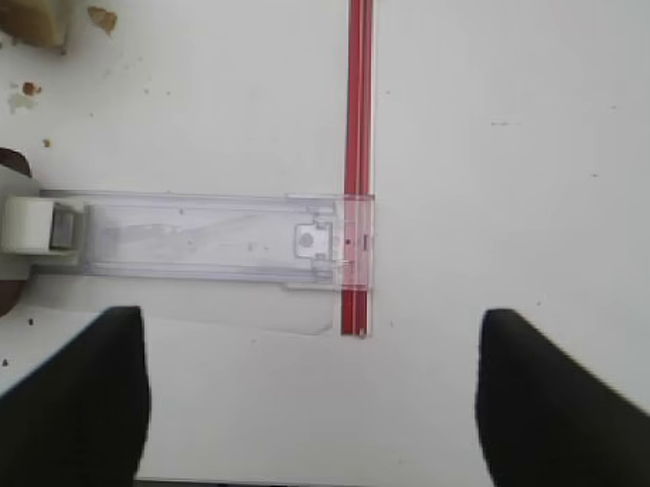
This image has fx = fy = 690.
**Question:** left or right of the jaws: the red strip at (356, 305)
**Answer:** right

**Question:** how far forward must the claw go to be level with the red strip at (356, 305)
**Answer:** about 0.139 metres

